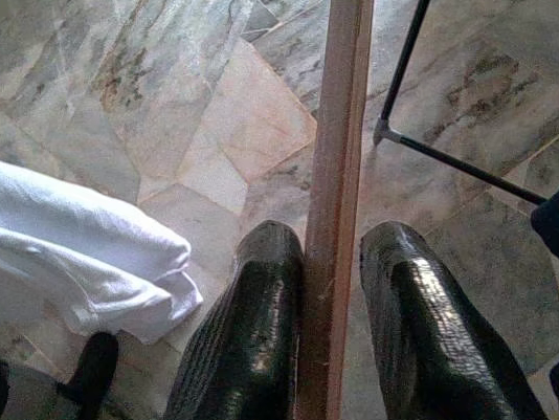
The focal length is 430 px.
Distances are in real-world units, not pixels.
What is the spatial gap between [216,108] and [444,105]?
0.477m

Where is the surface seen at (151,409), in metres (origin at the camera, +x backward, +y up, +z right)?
(-0.736, -0.341, -0.219)

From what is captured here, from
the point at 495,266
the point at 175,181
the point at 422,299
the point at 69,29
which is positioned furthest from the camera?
the point at 69,29

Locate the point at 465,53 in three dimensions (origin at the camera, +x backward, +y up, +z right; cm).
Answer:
(-89.3, 33.4, 39.9)

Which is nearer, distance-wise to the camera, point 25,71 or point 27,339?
point 27,339

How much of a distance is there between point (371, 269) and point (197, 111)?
88.8cm

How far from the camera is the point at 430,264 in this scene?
0.072 metres

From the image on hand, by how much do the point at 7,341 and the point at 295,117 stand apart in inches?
27.50

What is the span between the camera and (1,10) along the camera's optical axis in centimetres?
109.5

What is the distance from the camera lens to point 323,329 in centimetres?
8.3

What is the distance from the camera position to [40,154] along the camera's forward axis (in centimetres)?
94.1

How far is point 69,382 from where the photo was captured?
2.360ft

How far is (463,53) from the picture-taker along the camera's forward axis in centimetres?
89.3

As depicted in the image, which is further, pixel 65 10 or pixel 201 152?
pixel 65 10

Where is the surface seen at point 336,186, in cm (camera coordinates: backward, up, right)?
(-9.2, 0.5, 1.2)

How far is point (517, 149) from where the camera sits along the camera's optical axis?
0.804 meters

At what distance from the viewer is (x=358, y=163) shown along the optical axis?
96mm

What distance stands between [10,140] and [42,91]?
13.2 cm

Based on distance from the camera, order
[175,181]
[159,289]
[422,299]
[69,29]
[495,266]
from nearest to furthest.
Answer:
[422,299]
[159,289]
[495,266]
[175,181]
[69,29]

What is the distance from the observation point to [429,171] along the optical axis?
31.88 inches

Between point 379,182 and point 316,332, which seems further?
point 379,182

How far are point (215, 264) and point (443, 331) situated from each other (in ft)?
2.502

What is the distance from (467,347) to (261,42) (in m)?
0.993
